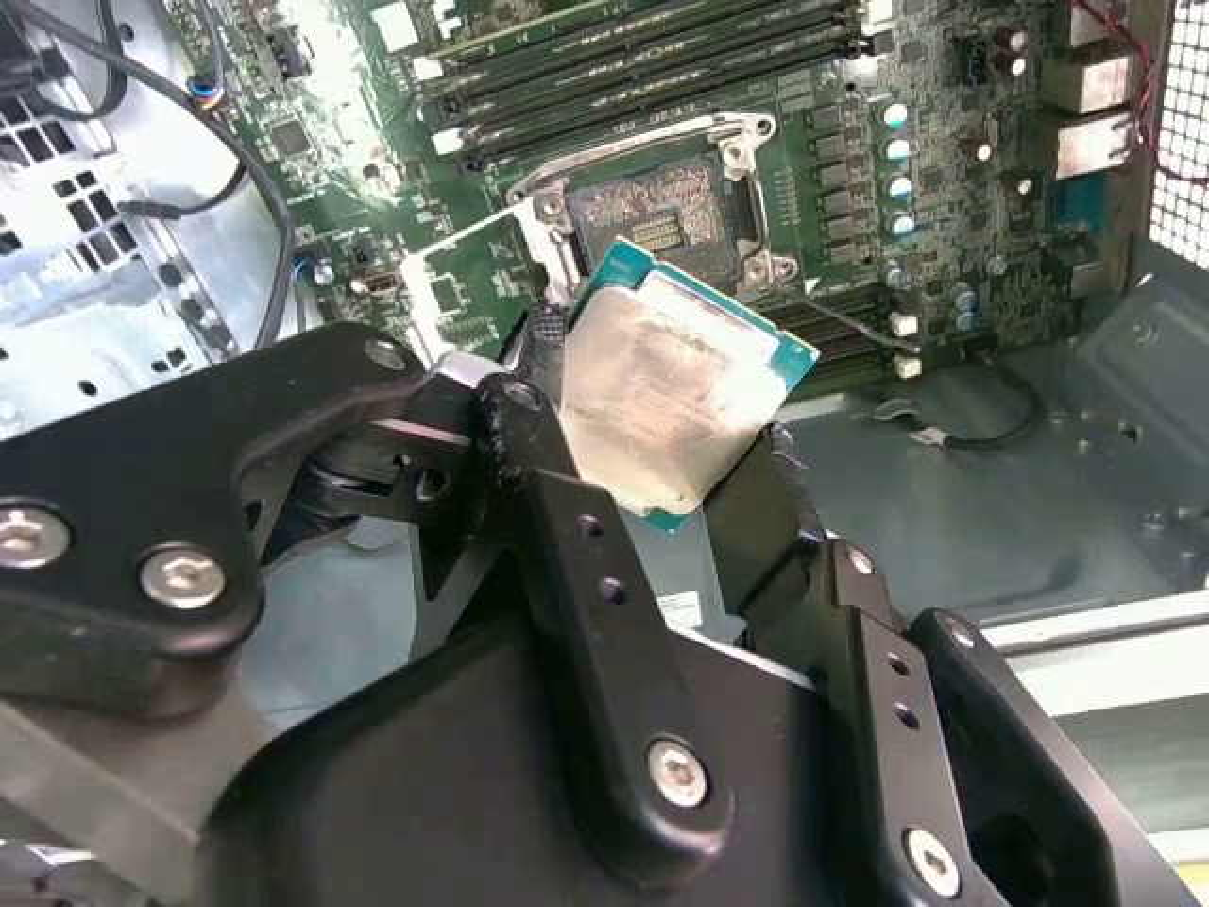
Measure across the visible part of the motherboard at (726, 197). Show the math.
Physical size ≈ 30.6 cm
Edges: (288, 197), (1104, 197)
Size in the image = 1104 - 288 = 816 px
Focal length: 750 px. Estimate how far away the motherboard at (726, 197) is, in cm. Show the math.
Depth = focal length × physical size / size in the image = 750 × 30.6 / 816 = 28.1 cm
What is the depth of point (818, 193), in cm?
28.3
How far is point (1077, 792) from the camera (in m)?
0.087
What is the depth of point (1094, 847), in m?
0.082
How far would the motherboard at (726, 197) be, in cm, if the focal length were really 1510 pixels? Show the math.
Depth = focal length × physical size / size in the image = 1510 × 30.6 / 816 = 56.6 cm
